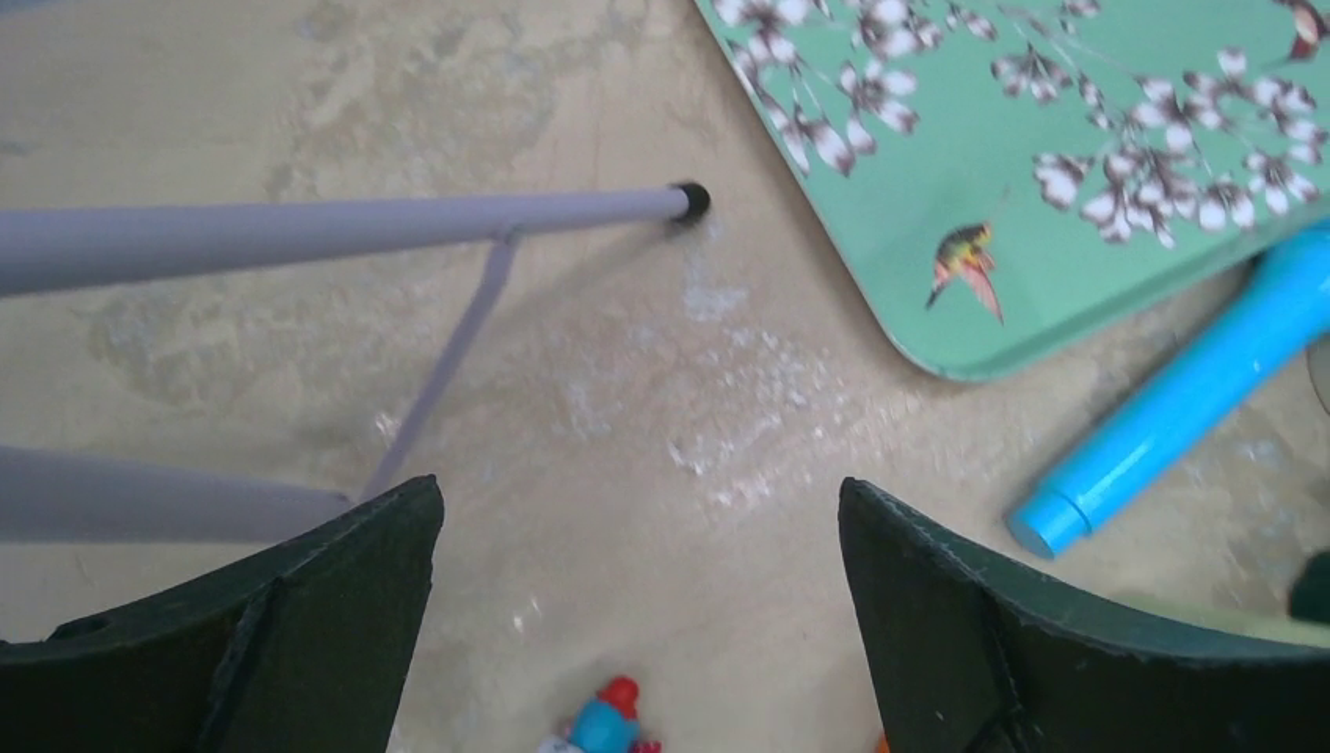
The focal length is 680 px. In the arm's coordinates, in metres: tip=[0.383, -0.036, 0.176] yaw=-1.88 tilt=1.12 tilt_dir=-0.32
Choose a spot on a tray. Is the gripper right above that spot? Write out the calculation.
Tray: pixel (1050, 152)
Going straight down, the gripper lands at: (645, 535)
Error right in the image ≈ 0.214 m
Error up in the image ≈ 0.201 m
Image right, in the arm's axes = (cos(yaw), sin(yaw)) = (cos(-1.88), sin(-1.88)) = (-0.304, -0.953)
Image up, in the arm's axes = (-sin(yaw), cos(yaw)) = (0.953, -0.304)
Move = error right × image right + error up × image up = 0.214 × (-0.304, -0.953) + 0.201 × (0.953, -0.304) = (0.126, -0.265) m
Goal = tip + move = (0.383, -0.036) + (0.126, -0.265) = (0.509, -0.301) m
Distance to move = √(0.126² + (-0.265)²) = 0.293 m
Lined up (within 0.02 m)? 0.293 ≥ 0.02, so no
